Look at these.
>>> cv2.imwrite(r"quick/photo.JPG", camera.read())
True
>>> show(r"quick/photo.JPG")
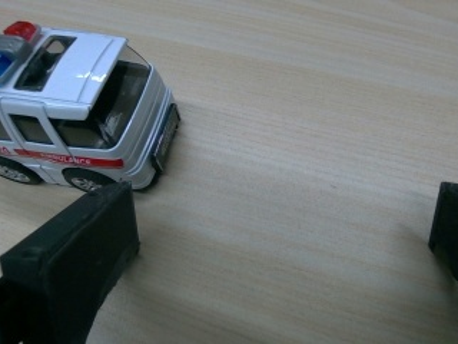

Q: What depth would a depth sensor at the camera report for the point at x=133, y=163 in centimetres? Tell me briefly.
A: Approximately 10 centimetres.
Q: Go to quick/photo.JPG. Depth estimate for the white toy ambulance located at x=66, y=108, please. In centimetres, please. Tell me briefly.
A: Roughly 8 centimetres from the viewpoint.
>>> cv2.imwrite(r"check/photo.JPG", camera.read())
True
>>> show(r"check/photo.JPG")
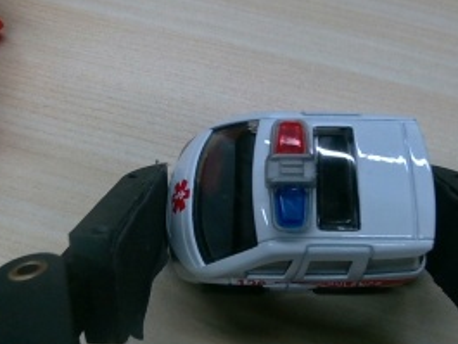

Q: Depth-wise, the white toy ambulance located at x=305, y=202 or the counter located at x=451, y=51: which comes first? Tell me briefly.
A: Closer: the white toy ambulance
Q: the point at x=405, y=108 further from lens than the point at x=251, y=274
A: yep
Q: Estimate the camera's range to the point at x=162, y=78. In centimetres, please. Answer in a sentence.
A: It's 13 centimetres away.
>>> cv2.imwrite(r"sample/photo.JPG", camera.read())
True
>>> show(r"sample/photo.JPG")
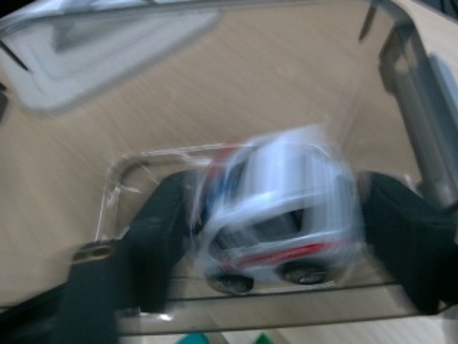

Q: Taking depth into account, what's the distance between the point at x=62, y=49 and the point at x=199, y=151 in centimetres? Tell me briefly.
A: Just about 21 centimetres.
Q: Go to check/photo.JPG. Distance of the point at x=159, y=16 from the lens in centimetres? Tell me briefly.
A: 14 centimetres.
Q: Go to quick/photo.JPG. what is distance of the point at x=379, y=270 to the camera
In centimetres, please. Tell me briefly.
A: 9 centimetres from the camera.
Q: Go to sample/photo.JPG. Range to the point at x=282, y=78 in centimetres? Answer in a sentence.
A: Its depth is about 31 centimetres.
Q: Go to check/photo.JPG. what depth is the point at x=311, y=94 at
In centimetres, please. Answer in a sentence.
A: It's roughly 12 centimetres from the lens.
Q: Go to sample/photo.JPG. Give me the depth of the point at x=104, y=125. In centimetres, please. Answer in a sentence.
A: That's 31 centimetres.
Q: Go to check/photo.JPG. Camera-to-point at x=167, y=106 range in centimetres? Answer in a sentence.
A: I'd estimate 13 centimetres.
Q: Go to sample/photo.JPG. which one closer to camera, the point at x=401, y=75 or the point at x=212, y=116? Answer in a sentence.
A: The point at x=401, y=75 sits closer.
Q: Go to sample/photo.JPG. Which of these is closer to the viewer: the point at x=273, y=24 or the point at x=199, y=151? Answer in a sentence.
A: The point at x=199, y=151 is nearer.
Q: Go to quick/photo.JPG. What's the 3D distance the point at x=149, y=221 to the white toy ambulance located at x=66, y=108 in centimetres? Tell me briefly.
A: 4 centimetres or so.
